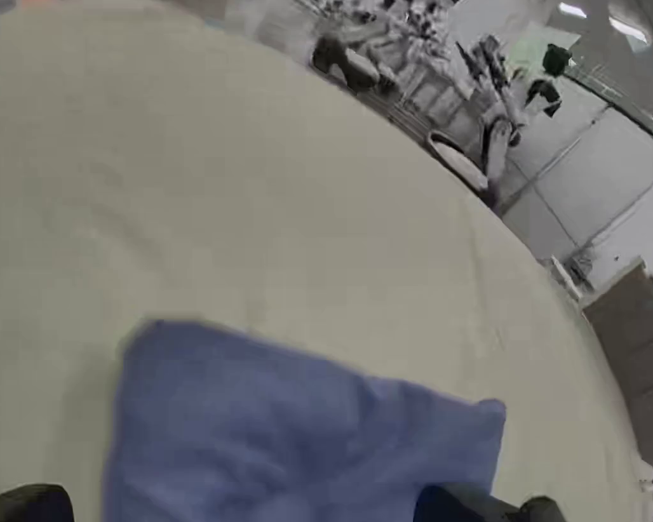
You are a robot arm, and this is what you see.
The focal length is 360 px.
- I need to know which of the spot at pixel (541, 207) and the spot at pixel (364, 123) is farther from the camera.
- The farther one is the spot at pixel (541, 207).
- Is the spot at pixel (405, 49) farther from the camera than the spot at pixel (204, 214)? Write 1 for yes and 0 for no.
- 1
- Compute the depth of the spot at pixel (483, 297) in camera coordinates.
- That's 51.4 cm.
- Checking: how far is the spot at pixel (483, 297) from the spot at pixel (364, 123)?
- ~44.8 cm
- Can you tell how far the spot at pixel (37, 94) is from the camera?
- Close to 24.3 cm.
